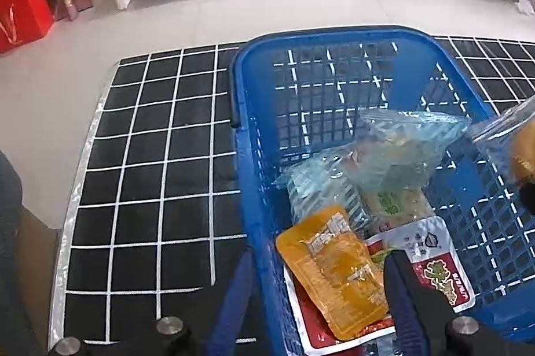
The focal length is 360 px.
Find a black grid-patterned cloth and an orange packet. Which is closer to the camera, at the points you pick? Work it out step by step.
Black grid-patterned cloth: pixel (157, 229), depth: about 30.3 cm
Orange packet: pixel (321, 250), depth: about 25.2 cm
Compare the depths: 25.2 < 30.3
Closer to the camera: orange packet
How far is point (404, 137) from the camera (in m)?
0.246
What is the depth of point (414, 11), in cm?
135.6
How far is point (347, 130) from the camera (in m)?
0.357
